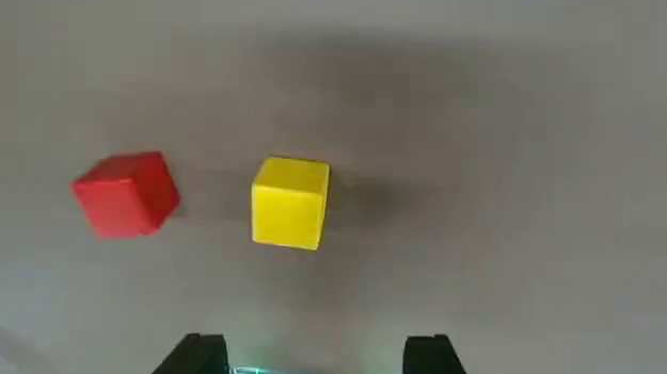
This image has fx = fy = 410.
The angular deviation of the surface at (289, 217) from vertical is 88°.
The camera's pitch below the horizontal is 61°.
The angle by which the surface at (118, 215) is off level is 1°.
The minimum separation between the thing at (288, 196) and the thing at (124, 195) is 7.4 cm.
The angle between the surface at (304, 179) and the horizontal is 89°.
